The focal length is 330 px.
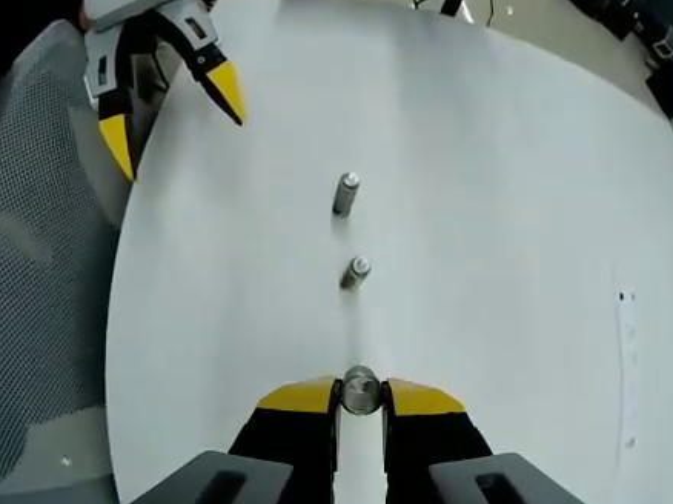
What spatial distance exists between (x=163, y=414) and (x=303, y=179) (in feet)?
0.811

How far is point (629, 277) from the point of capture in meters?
0.319

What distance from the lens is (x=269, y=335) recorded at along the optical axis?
0.831 feet

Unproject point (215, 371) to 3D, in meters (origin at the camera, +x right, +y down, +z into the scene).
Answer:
(-0.098, 0.096, 0.239)

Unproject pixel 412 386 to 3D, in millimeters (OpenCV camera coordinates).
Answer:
(26, 47, 105)

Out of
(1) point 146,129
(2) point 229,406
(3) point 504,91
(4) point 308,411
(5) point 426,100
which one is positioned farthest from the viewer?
(3) point 504,91

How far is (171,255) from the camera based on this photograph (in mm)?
262

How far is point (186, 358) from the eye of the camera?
23.8 cm

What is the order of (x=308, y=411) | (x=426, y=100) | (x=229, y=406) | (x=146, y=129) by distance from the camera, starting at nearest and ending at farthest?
(x=308, y=411) < (x=229, y=406) < (x=146, y=129) < (x=426, y=100)

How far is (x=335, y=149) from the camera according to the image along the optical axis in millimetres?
314

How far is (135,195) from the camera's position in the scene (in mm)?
274

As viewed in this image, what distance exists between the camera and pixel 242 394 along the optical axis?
23.6cm

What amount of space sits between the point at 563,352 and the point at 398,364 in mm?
191

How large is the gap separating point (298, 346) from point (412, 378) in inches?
3.89

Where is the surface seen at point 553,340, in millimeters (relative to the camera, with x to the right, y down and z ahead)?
(227, 96, 279)

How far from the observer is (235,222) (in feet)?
0.914

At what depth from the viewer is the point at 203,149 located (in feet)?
0.975

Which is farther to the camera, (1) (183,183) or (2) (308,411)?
(1) (183,183)

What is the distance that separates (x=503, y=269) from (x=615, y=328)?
0.203m

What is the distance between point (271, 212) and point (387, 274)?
11.7 cm

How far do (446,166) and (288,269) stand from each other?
0.197 meters

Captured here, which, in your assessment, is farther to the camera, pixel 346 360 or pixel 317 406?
pixel 346 360
